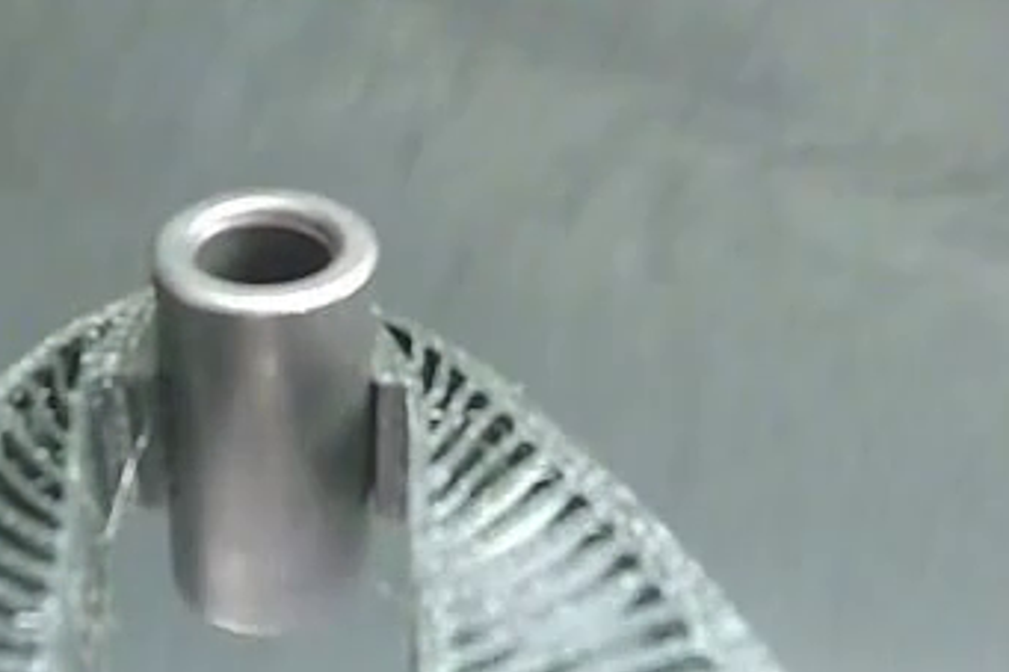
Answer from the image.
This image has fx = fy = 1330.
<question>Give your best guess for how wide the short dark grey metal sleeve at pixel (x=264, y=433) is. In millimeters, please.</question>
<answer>It's about 20 mm across.</answer>
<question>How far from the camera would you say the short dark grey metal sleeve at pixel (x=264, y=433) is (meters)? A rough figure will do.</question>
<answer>0.12 m from the camera.</answer>
